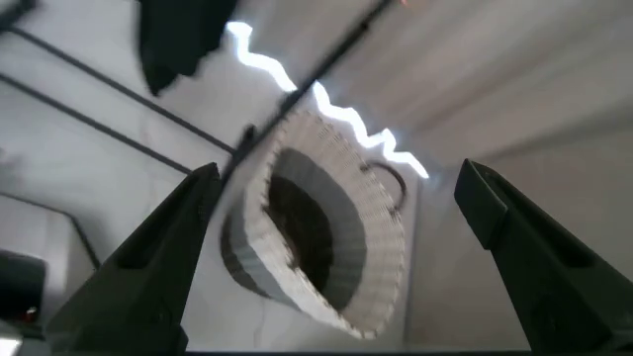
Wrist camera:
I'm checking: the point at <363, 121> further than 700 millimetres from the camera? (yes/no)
Yes.

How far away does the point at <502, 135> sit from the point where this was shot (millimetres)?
Around 1206 millimetres.

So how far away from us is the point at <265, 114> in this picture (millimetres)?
Around 1204 millimetres.

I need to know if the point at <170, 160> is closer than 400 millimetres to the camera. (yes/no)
No.

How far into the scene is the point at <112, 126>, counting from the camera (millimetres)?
Around 940 millimetres.

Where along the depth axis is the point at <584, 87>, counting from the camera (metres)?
Around 0.933 metres.

